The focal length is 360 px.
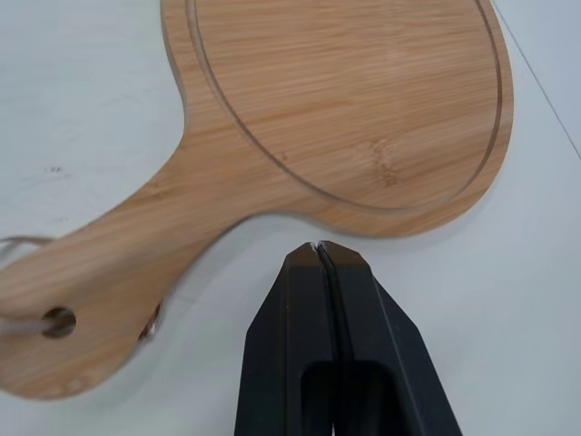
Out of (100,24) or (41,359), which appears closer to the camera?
(41,359)

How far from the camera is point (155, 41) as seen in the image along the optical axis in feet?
0.461

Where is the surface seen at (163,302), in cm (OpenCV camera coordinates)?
(-4.4, 2.8, 12.2)

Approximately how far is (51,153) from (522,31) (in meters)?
0.283

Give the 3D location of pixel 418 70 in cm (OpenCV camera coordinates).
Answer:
(6.5, -7.6, 17.9)

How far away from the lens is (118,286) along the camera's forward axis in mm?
112

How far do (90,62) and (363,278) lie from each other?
12.7cm

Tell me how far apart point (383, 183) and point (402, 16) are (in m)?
0.092

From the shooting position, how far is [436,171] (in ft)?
0.567

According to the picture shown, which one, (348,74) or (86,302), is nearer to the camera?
(86,302)

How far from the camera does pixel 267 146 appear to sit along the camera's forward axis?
0.459ft

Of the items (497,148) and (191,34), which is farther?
(497,148)

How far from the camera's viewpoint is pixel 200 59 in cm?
13.6

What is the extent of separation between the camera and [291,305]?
67 millimetres

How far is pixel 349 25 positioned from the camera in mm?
166

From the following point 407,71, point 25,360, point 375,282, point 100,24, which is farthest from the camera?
point 407,71

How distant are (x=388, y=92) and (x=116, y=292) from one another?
143 mm

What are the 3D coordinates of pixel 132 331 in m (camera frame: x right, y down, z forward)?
(-0.051, 0.036, 0.114)

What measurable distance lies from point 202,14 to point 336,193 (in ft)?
0.290

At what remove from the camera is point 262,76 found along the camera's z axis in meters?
0.144

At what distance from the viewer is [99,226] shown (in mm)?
113

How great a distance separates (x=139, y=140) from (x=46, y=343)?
0.242 ft

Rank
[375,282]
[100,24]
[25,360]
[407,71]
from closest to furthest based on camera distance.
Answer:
[375,282] < [25,360] < [100,24] < [407,71]
